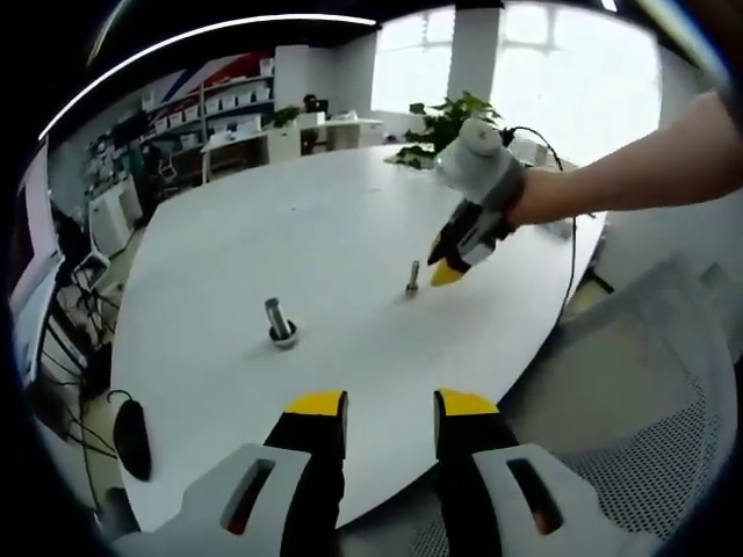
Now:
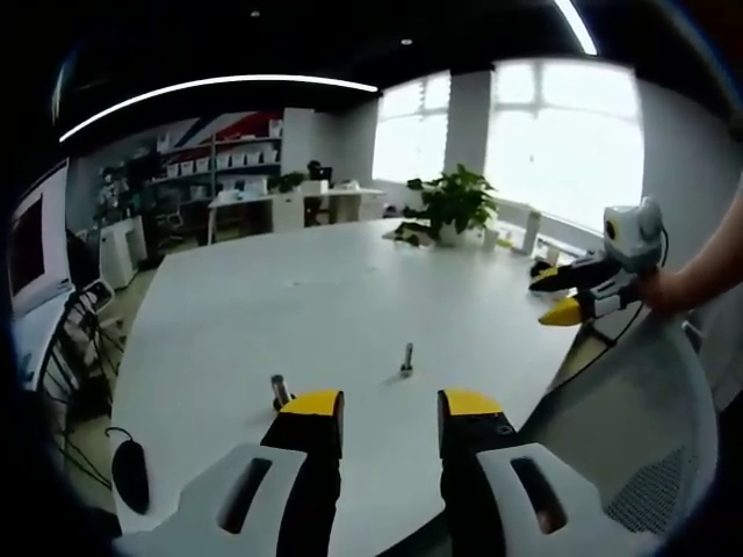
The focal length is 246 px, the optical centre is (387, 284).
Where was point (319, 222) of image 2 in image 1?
[317, 152]
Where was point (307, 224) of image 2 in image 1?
[304, 154]
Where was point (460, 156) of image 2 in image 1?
[464, 85]
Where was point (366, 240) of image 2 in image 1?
[366, 165]
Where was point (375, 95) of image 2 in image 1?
[373, 28]
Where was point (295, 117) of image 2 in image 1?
[287, 55]
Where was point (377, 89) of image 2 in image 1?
[376, 23]
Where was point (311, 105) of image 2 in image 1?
[304, 41]
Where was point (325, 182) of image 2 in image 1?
[322, 114]
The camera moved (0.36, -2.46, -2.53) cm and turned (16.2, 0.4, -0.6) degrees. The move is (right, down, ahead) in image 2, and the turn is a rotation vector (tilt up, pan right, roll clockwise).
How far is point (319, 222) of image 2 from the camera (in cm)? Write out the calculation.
Match in image 1: (317, 152)
Lens distortion: too large to triangulate
Estimated depth ≈ 414.5 cm
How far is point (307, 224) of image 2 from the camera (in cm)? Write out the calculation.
Match in image 1: (304, 154)
Lens distortion: too large to triangulate
Estimated depth ≈ 375.8 cm
